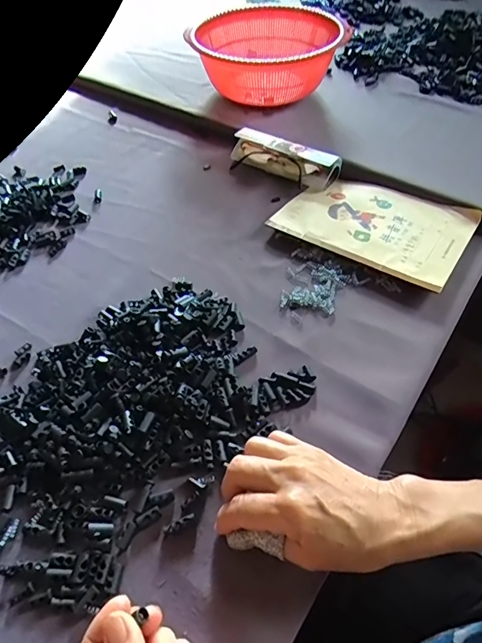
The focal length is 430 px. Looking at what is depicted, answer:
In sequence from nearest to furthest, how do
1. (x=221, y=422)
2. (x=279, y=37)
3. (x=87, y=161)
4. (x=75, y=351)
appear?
(x=221, y=422) < (x=75, y=351) < (x=87, y=161) < (x=279, y=37)

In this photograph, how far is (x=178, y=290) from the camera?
1.539 feet

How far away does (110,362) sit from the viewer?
1.271 feet

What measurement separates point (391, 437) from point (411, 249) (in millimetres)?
223

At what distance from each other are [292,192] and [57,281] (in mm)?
312

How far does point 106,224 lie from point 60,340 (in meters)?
0.189

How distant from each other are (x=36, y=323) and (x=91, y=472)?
0.192m

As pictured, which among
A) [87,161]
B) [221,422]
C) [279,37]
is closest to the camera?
[221,422]

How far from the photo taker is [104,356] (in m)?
0.386

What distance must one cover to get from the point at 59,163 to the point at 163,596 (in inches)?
23.28

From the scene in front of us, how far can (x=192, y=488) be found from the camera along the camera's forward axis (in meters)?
0.333

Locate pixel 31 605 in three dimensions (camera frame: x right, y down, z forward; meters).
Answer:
(-0.141, 0.192, 0.293)

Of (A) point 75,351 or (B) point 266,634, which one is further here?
(A) point 75,351

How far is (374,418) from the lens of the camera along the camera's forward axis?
36.8cm

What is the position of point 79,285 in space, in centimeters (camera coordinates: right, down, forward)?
(-17.9, -4.0, 48.1)

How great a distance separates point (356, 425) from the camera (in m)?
0.365

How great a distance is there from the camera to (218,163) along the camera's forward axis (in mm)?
634

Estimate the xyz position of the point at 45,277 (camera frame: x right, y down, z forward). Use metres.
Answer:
(-0.222, -0.050, 0.493)

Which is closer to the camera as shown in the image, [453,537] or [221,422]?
[453,537]

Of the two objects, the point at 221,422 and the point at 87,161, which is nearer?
the point at 221,422

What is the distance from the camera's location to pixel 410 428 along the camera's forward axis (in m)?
0.769

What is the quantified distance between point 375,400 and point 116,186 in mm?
452

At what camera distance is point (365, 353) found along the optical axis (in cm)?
40.9
